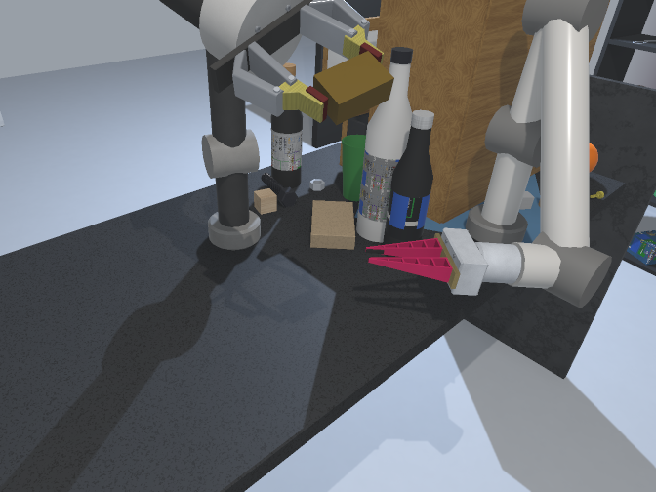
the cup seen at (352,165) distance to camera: 90 centimetres
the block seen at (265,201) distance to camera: 88 centimetres
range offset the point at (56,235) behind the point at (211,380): 165 centimetres
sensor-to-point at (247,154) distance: 72 centimetres
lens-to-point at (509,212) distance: 82 centimetres
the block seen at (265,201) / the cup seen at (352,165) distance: 17 centimetres
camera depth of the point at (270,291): 71 centimetres
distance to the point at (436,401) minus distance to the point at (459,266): 98 centimetres
